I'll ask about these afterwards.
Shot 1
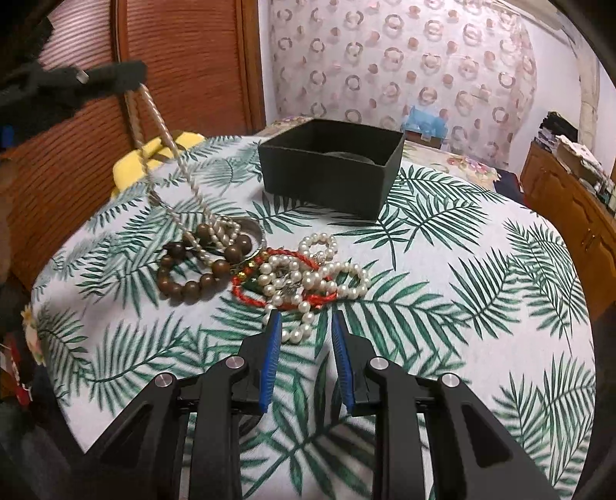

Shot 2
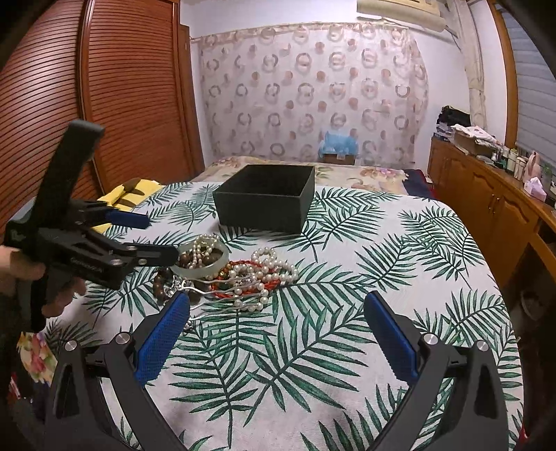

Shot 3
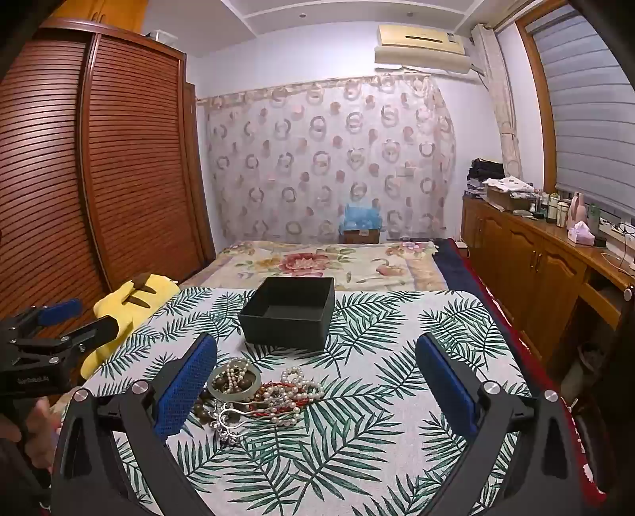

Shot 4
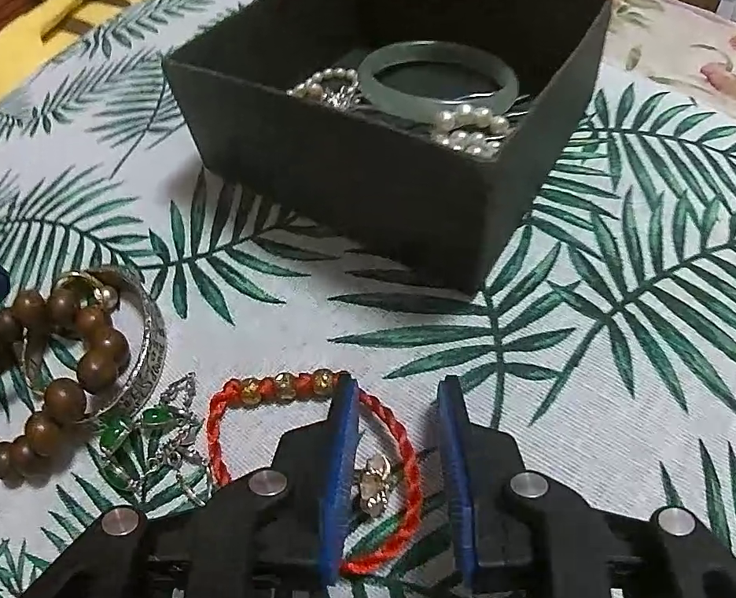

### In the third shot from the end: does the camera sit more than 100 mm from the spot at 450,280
yes

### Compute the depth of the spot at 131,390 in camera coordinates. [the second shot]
The depth of the spot at 131,390 is 39 mm.

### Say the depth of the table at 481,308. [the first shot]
Relative to the camera, the table at 481,308 sits at a depth of 145 mm.

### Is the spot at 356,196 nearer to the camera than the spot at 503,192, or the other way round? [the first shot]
Comparing how far the spot at 503,192 and the spot at 356,196 are from the camera, the nearer is the spot at 356,196.

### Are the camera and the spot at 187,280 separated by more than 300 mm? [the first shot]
no

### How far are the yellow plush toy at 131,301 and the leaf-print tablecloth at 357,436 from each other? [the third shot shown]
In the real scene, the yellow plush toy at 131,301 and the leaf-print tablecloth at 357,436 are separated by 794 mm, point to point.

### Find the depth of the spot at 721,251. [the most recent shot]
The picture puts the spot at 721,251 at a depth of 148 mm.

